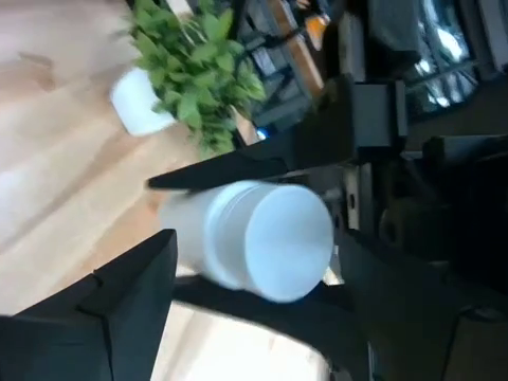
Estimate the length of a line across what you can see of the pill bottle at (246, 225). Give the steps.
Physical span ≈ 3.8 cm
Edges: (240, 289), (251, 180)
Span in pixels = sqrt((251 - 240)^2 + (289 - 180)^2) = 110 px
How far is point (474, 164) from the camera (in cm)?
10.3
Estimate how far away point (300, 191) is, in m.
0.112
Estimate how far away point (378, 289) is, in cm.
8.4
